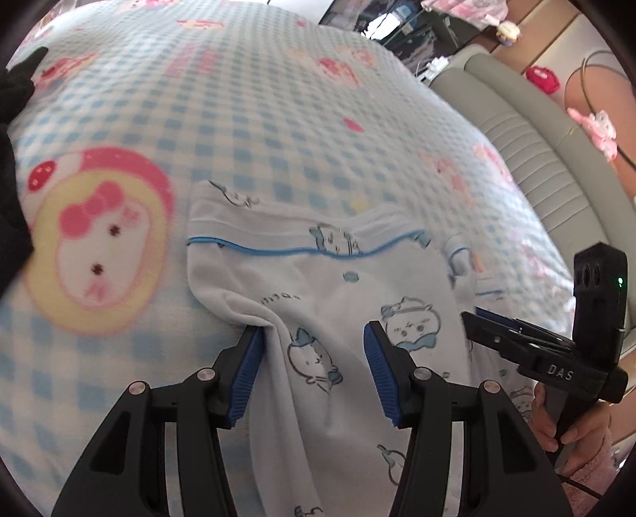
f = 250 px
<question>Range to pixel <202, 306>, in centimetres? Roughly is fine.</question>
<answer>11</answer>
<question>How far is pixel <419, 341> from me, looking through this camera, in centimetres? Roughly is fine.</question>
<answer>14</answer>
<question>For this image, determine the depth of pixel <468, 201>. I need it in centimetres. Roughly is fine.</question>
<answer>41</answer>
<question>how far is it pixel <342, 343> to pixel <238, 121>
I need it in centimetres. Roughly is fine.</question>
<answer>21</answer>
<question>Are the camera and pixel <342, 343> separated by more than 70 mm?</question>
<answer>Yes</answer>
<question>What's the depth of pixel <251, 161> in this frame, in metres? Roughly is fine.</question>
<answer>0.17</answer>
